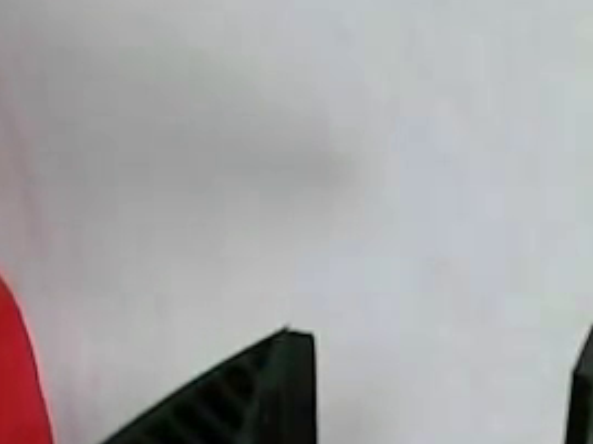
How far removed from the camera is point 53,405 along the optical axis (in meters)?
0.181

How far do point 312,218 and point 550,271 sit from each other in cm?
4.1

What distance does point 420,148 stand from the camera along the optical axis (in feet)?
0.536

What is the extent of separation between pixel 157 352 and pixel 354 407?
0.036m

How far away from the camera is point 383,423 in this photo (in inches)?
6.89

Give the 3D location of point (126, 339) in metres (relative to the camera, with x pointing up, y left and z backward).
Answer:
(-0.021, 0.030, -0.177)

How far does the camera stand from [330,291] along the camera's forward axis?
0.171 meters

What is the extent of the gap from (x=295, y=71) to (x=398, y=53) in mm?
17

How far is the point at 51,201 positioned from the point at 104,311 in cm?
2.1

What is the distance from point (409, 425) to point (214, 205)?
0.170 feet

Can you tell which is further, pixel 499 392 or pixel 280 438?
pixel 499 392

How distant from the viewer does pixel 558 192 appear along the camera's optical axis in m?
0.163

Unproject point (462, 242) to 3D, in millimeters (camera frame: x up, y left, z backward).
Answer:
(-4, -28, -166)

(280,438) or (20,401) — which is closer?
(280,438)

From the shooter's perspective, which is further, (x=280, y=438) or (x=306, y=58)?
(x=306, y=58)

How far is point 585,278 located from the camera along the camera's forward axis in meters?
0.165

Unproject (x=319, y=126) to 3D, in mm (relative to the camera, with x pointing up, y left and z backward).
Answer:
(16, -4, -164)

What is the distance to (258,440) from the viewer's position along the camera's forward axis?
11.2cm

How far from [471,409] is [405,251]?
0.102 ft

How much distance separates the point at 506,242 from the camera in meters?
0.166

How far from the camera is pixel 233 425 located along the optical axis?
113mm
